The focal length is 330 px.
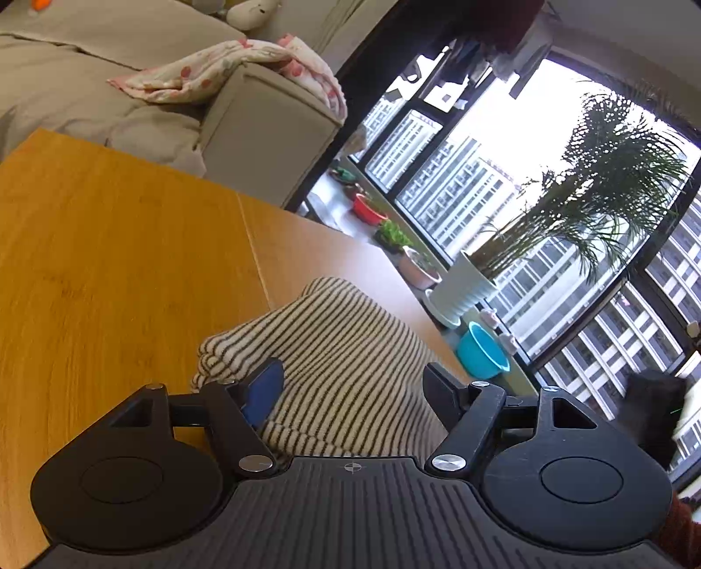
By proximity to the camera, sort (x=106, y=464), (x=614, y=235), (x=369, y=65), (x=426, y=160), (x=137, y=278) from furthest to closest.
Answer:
(x=426, y=160) > (x=614, y=235) > (x=369, y=65) > (x=137, y=278) > (x=106, y=464)

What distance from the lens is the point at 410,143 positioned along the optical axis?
295.6cm

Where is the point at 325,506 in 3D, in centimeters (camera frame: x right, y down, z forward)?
(-0.4, 3.9, 5.0)

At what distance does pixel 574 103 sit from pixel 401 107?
6.144 ft

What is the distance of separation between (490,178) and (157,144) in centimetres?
239.6

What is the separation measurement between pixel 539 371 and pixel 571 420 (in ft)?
7.10

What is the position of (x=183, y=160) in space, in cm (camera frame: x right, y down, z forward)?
(-30.9, -24.1, 52.1)

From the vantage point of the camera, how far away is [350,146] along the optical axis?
61.38 inches

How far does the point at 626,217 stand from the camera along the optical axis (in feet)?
4.28

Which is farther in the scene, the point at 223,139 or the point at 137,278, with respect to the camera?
the point at 223,139

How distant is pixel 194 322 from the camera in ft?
0.63

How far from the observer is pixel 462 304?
1.88m

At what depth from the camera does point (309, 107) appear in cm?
57.3

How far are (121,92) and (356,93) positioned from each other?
824 millimetres

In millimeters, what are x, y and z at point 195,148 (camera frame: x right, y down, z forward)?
(-302, -277, 549)

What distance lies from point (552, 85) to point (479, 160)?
936 mm

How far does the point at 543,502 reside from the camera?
4.4 centimetres

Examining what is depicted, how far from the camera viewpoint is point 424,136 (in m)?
2.83

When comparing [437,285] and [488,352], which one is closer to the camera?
[488,352]

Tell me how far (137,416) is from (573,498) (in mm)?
109

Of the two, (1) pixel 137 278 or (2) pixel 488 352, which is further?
(2) pixel 488 352

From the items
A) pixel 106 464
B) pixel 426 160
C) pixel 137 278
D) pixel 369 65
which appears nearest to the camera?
pixel 106 464

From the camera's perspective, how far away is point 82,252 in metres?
0.16
